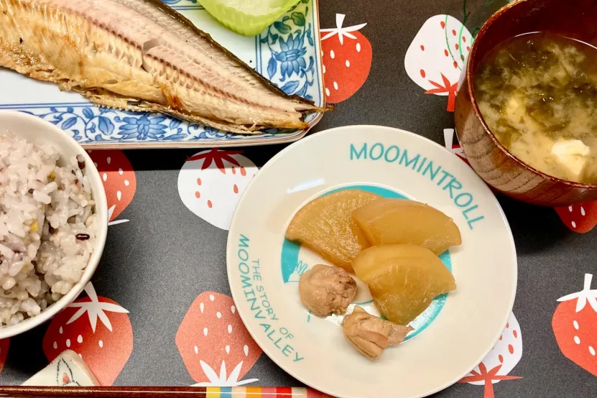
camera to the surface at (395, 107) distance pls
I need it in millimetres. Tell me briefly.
I'd say 372mm.

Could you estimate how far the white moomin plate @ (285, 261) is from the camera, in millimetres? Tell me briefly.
Somewhere near 329mm.

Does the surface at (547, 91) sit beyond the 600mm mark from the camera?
nope

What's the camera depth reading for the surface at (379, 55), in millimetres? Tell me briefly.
382mm.

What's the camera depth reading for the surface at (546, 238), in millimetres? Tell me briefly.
Roughly 347mm.

